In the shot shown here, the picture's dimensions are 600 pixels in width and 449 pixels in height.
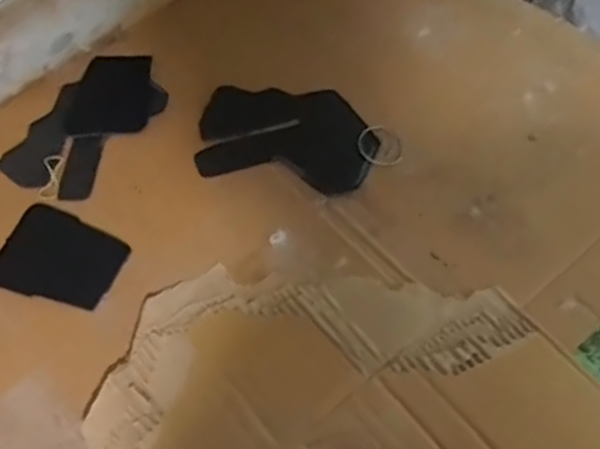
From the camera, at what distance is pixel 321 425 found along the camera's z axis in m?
0.570

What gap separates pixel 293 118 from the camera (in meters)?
0.738

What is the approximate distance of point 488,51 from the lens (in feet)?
2.495

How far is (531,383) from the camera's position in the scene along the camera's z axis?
594 millimetres

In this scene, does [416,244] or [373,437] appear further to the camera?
[416,244]

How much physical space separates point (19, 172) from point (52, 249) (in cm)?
15.2

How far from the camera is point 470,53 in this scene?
75.7 cm

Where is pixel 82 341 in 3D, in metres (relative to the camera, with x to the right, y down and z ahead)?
(-0.203, 0.109, 0.607)

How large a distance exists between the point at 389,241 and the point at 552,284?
0.154 m

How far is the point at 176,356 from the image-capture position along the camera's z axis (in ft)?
1.925

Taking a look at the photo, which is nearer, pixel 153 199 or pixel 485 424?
pixel 485 424

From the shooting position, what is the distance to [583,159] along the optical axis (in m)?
0.712

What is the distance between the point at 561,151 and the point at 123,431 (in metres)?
0.513

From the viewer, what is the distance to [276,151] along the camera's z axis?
712mm

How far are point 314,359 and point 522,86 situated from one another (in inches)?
14.94

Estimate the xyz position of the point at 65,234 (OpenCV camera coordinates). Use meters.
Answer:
(-0.225, 0.010, 0.627)

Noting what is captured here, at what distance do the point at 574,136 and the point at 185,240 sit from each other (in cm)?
41.4

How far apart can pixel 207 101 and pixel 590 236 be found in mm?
420

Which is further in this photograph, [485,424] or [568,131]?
[568,131]

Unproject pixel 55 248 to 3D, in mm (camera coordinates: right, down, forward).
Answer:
(-228, 23, 609)

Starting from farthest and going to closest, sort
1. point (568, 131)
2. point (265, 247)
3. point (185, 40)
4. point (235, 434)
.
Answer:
point (185, 40)
point (568, 131)
point (265, 247)
point (235, 434)

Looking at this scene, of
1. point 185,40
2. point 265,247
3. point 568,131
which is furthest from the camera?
point 185,40

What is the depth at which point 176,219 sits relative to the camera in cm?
67.3
